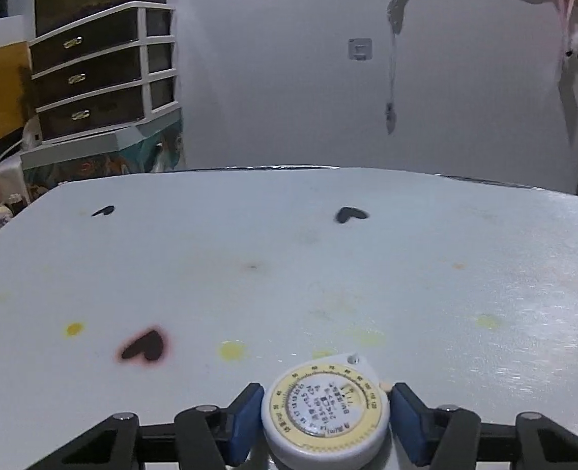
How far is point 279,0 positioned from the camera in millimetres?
816

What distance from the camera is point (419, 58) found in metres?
0.83

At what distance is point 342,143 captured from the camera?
0.97 meters

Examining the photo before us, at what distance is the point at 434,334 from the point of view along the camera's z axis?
20.0 centimetres

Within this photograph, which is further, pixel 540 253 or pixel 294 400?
pixel 540 253

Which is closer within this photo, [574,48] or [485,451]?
[485,451]

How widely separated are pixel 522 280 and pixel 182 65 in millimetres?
957

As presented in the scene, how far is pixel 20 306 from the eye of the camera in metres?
0.25

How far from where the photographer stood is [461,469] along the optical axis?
6.1cm

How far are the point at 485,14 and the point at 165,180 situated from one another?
2.720 feet

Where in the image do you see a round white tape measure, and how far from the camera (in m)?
(326, 421), 0.128 m

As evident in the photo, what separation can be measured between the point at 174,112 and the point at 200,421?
977 millimetres

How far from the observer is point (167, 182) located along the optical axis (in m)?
0.43

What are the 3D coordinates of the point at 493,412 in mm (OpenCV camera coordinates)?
(98, 82, 149)

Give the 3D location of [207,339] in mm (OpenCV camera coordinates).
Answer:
(-47, 58, 207)

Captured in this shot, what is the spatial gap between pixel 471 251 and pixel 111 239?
1.007 ft

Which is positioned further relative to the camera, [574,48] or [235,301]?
[574,48]

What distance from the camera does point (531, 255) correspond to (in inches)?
10.48

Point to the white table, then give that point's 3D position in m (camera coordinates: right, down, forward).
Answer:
(380, 263), at (0.064, 0.019, 0.264)
